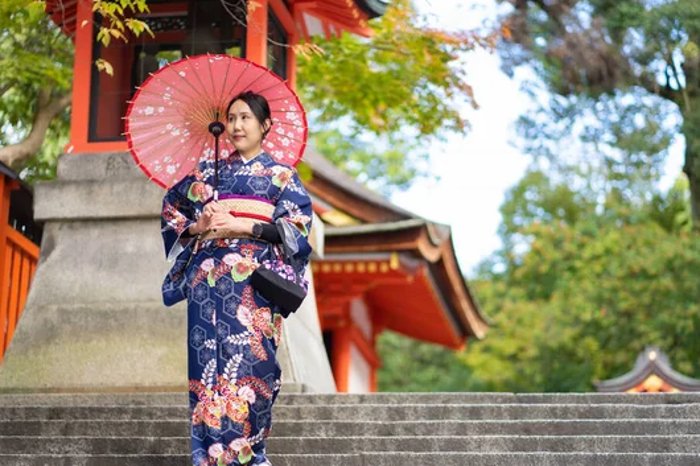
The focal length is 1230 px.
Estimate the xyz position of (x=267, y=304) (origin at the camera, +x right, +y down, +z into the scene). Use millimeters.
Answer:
(-404, 349, 6046)

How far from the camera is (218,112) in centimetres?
651

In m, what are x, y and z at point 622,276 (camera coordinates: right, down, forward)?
(4.89, 0.78, 22.13)

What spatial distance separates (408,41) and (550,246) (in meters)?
15.2

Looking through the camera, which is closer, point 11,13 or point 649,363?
point 11,13

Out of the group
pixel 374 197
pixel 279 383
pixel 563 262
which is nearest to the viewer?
pixel 279 383

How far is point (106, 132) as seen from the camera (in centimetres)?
1003

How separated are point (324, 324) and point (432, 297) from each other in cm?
145

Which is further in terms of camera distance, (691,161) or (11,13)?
(691,161)

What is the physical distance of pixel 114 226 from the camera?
9.72m

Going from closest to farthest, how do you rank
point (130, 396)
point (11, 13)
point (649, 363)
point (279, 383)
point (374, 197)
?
1. point (279, 383)
2. point (130, 396)
3. point (11, 13)
4. point (374, 197)
5. point (649, 363)

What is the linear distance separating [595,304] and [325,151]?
8.68m

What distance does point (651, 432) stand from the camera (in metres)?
6.40

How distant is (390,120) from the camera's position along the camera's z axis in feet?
45.7

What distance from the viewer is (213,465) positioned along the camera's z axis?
573 centimetres

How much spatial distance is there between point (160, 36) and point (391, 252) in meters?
4.42

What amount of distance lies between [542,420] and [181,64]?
2715mm

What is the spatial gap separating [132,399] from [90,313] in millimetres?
1565

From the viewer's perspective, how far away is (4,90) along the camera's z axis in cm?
1116

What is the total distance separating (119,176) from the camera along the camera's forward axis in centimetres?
969

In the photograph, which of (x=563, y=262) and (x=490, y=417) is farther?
(x=563, y=262)

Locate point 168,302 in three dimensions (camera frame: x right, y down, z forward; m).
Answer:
(-0.92, 0.36, 6.27)

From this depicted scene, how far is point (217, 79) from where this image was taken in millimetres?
6455
